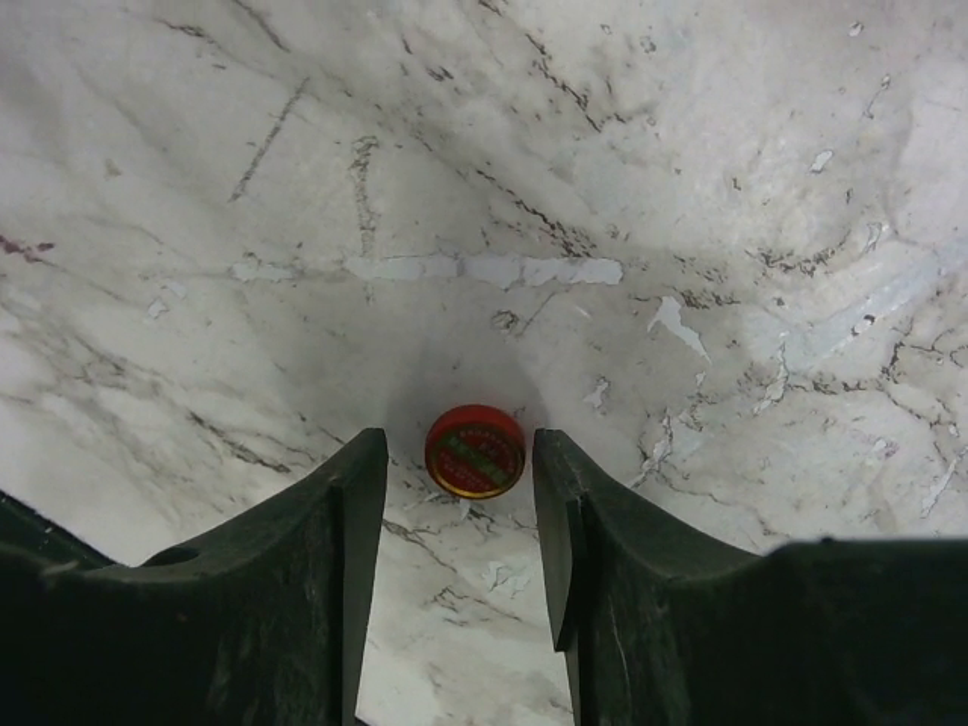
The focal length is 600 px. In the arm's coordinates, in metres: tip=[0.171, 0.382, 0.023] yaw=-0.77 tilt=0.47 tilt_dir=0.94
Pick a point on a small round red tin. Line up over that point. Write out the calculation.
Small round red tin: at (475, 451)
Where the gripper would land: (459, 438)
Offset right in the image ≈ 0.004 m
Offset up in the image ≈ -0.003 m
Image right, in the arm's axes = (cos(yaw), sin(yaw)) = (cos(-0.77), sin(-0.77)) = (0.718, -0.696)
Image up, in the arm's axes = (-sin(yaw), cos(yaw)) = (0.696, 0.718)
Move = offset right × image right + offset up × image up = 0.004 × (0.718, -0.696) + (-0.003) × (0.696, 0.718) = (0.001, -0.005) m
New position = tip + move = (0.171, 0.382) + (0.001, -0.005) = (0.172, 0.377) m
Length of the move = √(0.001² + (-0.005)²) = 0.005 m
Lined up before moving (within 0.02 m)? 0.005 < 0.02, so yes
